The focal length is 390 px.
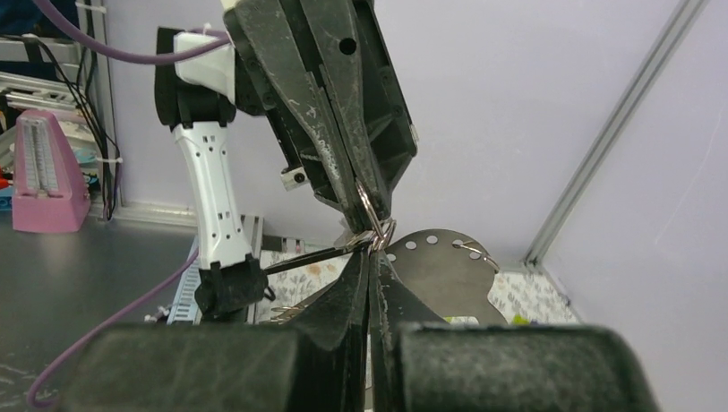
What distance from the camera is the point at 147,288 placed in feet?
2.104

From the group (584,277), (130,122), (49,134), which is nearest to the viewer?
(49,134)

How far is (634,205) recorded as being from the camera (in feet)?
2.593

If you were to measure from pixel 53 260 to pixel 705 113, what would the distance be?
1.154 meters

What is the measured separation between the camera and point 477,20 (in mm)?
699

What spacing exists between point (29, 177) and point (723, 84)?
1191 millimetres

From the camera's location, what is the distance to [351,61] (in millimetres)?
166

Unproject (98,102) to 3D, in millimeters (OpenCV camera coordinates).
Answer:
(-453, -177, 666)

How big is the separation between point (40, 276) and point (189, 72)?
1.432 ft

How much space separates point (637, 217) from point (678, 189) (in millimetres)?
96

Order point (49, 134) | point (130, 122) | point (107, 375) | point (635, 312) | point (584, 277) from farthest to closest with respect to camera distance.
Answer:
point (584, 277) > point (635, 312) > point (130, 122) > point (49, 134) > point (107, 375)

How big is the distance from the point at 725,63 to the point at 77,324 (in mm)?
1128

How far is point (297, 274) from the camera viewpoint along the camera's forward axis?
75.6cm

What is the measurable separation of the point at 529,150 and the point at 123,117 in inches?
32.57

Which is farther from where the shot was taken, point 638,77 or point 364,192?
point 638,77

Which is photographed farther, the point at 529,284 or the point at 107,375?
the point at 529,284

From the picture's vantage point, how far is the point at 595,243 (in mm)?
871

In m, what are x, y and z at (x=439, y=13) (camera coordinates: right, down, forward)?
(0.134, -0.342, 0.686)

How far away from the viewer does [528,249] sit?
1043 millimetres

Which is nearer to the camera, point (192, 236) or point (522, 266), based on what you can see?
point (192, 236)

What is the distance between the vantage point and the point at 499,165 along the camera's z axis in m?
0.879

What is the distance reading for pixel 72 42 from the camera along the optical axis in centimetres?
61.8

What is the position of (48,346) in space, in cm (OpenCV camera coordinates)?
(-42.5, 18.9, 52.4)
